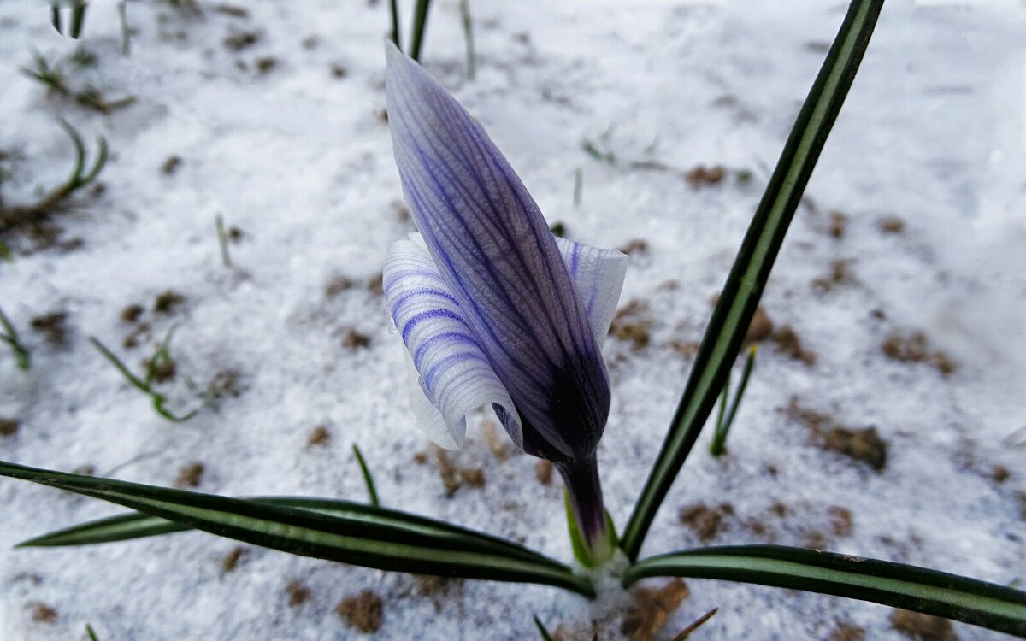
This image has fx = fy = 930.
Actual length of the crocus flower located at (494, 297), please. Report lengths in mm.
approximately 49 millimeters

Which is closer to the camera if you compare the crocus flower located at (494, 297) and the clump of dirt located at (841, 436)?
the crocus flower

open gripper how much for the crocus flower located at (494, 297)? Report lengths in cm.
approximately 2 centimeters

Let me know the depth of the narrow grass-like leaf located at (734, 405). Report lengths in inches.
approximately 5 inches

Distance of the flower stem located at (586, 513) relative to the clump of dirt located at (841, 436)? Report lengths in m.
approximately 0.04 meters

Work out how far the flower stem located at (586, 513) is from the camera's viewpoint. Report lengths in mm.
approximately 104 millimeters

